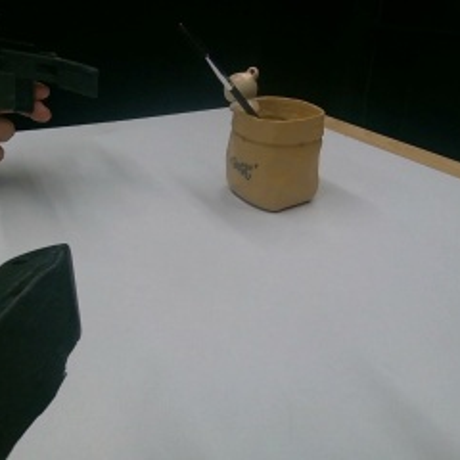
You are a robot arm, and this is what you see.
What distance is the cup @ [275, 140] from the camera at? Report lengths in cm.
31.6 centimeters

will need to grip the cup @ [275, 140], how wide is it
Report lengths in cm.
7.4 centimeters

